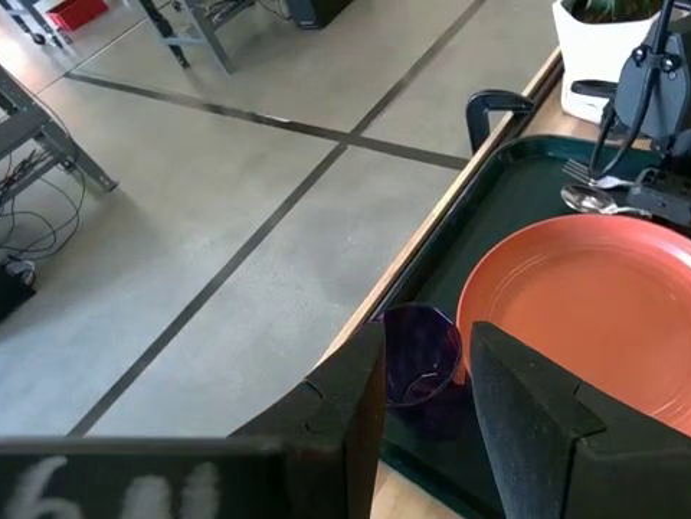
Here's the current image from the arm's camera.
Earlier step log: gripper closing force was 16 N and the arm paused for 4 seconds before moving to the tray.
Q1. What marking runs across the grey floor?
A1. Dark crossing lines

Q2. what's the real distance the spot at pixel x=429, y=188 to the cup seen at x=416, y=365
A2. 154 cm

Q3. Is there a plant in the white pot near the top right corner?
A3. Yes, a green plant

Q4. Find the depth of the spot at pixel x=354, y=240.
A4. 187 cm

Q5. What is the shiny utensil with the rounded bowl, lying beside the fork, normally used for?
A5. Scooping or stirring food

Q6. Which object lies further away from the lens, the spot at pixel x=429, y=188 or the cup seen at x=416, y=365?
A6. the spot at pixel x=429, y=188

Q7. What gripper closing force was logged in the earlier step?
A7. The logged gripper closing force was 16 N.

